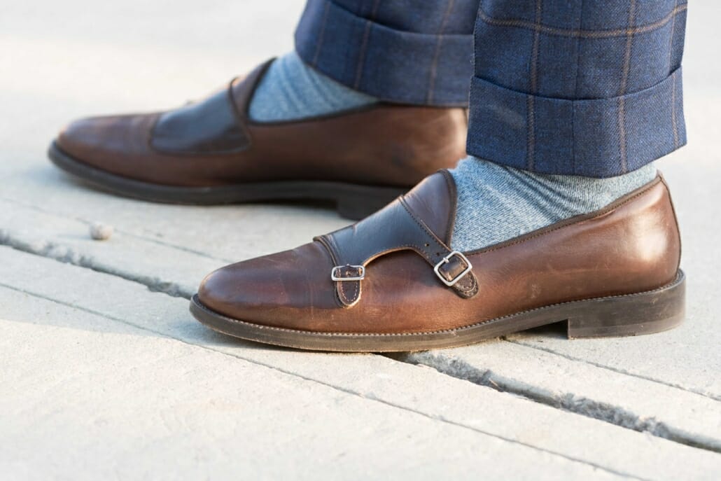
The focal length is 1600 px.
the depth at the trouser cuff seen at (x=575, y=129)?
93.3 centimeters
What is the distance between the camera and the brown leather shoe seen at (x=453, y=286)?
95.0 centimeters
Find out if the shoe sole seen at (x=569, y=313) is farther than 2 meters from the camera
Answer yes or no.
no
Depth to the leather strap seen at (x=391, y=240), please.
95.2 centimeters
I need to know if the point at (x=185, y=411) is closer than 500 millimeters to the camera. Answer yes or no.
no
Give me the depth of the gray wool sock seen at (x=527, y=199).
96.0 centimeters
